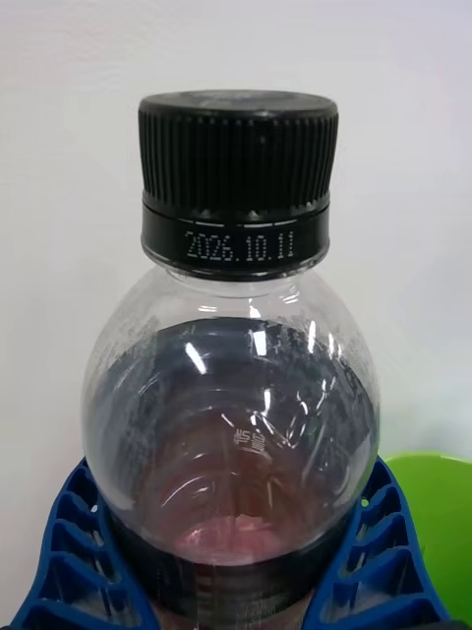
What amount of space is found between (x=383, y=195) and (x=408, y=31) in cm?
12.1

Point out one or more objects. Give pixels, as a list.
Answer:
- bottle (233, 394)

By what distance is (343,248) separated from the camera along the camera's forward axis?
1.087ft

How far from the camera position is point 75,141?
25.9cm

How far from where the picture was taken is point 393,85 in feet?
0.99

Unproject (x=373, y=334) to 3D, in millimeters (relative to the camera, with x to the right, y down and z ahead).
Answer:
(135, 17, 375)

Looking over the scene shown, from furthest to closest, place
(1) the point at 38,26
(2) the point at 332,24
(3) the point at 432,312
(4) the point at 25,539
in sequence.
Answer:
(3) the point at 432,312, (4) the point at 25,539, (2) the point at 332,24, (1) the point at 38,26

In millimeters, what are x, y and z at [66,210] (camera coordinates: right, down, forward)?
(-117, -74, 267)

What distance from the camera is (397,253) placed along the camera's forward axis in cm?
35.2

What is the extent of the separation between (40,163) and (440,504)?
0.41m

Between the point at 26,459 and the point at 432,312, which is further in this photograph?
the point at 432,312

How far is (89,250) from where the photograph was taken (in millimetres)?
278

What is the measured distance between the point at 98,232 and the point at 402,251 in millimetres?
263

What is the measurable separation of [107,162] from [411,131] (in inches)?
9.63

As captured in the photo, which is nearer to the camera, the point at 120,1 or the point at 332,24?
the point at 120,1

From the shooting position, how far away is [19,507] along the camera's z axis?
0.32 m

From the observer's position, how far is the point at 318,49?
0.934ft

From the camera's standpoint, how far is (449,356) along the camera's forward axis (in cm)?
41.9
